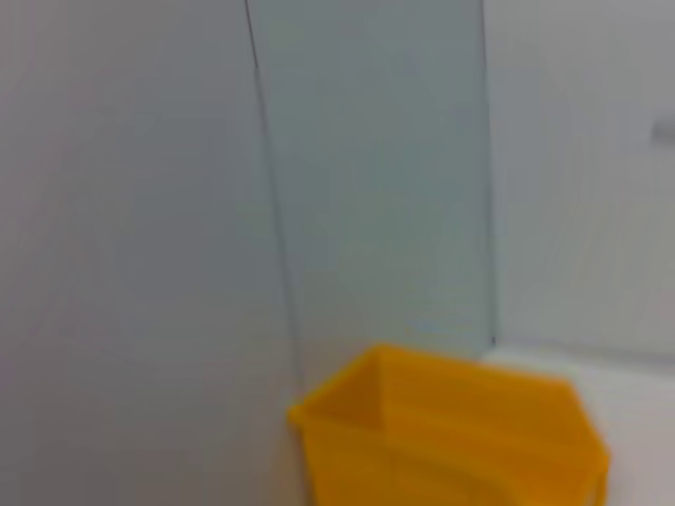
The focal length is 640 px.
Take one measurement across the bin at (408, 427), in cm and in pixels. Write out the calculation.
Actual span ≈ 23.5 cm
Edge pixels: (297, 425), (592, 425)
Span in pixels = 592 − 297 = 295 px
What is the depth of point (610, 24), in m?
0.690
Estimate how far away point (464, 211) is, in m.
0.781
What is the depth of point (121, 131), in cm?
37.6
